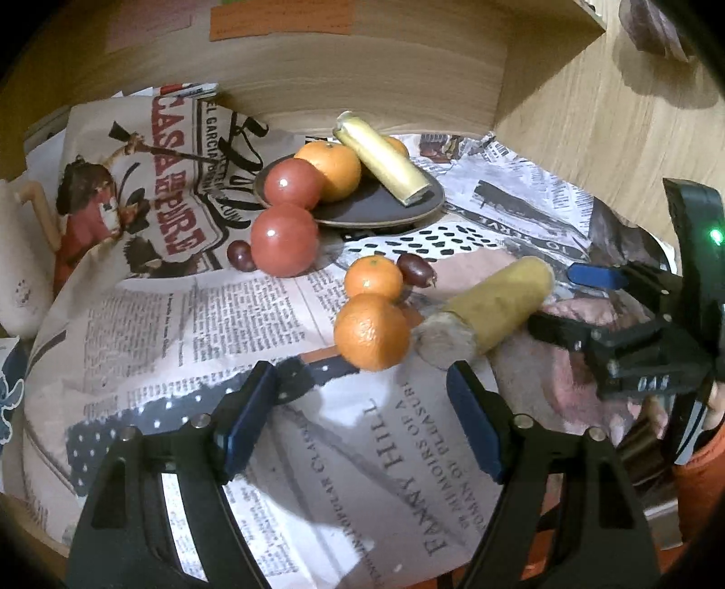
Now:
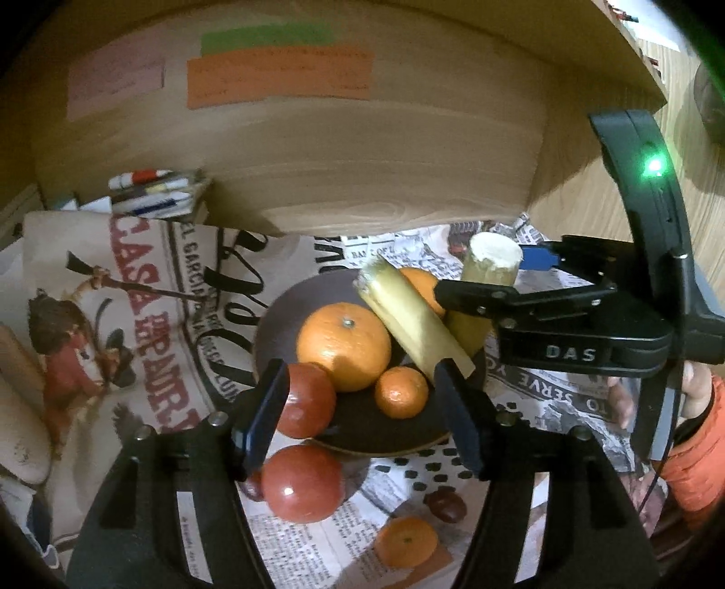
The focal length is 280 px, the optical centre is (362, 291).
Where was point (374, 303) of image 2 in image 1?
[347, 138]
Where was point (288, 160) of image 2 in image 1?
[286, 77]
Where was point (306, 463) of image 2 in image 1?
[289, 207]
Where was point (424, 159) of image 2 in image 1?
[396, 79]
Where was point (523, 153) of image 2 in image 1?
[485, 81]
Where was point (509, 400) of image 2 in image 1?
[469, 226]
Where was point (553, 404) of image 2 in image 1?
[511, 238]
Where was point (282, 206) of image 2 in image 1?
[281, 112]
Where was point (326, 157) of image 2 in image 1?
[316, 75]
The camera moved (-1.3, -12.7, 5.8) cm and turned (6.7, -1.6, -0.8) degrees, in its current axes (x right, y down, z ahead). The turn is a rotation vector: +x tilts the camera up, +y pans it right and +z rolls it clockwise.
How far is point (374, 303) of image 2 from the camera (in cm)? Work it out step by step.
Same point in image 1: (347, 138)
Lens distortion: too large to triangulate
Estimated depth ≈ 19.7 cm
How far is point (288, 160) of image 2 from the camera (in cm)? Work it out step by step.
Same point in image 1: (286, 77)
Lens distortion: too large to triangulate
Estimated depth ≈ 28.8 cm
